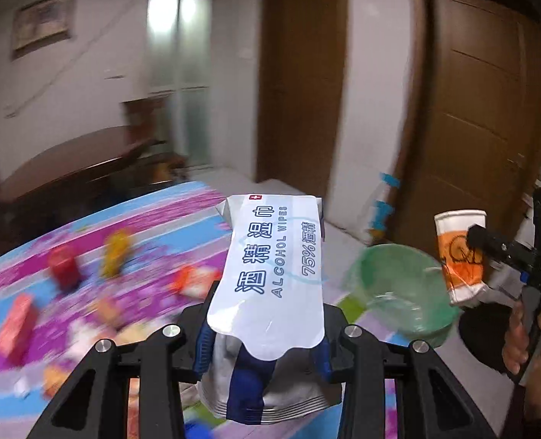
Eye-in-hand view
The photo places point (x=227, y=173) at a depth of 2.51 meters.
The distance of point (x=190, y=167) from point (x=376, y=124) is about 1.99 meters.
The camera sees point (x=196, y=154) at a depth of 2.48 meters.
